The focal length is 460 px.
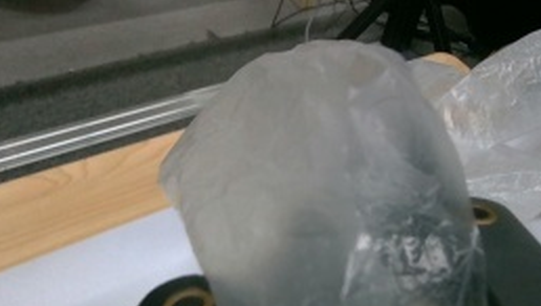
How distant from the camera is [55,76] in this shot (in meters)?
1.37

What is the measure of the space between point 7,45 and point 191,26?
54.2 centimetres

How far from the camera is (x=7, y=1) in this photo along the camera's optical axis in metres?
1.58

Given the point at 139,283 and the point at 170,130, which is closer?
the point at 139,283

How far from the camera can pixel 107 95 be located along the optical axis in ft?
4.40

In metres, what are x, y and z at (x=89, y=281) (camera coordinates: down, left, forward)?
(0.093, 0.130, 0.359)

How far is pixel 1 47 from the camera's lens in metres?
1.43

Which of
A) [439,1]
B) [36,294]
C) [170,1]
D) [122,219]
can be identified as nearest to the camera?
[36,294]

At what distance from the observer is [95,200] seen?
16.70 inches

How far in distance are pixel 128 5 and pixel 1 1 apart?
39.1cm

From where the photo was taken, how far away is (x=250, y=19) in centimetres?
163.5

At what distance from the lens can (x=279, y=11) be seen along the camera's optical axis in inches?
66.30

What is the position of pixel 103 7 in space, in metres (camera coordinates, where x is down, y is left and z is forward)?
(-0.501, 0.565, 1.602)

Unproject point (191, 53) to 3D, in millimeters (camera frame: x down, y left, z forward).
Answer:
(-322, 249, 1488)

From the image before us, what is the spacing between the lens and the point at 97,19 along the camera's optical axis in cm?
155.4

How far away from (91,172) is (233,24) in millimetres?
1257

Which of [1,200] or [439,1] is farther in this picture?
[439,1]

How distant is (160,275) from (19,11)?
4.884 ft

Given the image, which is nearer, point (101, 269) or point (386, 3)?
point (101, 269)

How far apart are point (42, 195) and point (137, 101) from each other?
94.3cm

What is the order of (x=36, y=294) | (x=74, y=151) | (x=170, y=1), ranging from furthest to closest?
(x=170, y=1) > (x=74, y=151) > (x=36, y=294)

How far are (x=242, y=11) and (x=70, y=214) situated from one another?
137.6 cm

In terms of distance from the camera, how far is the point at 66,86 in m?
1.35
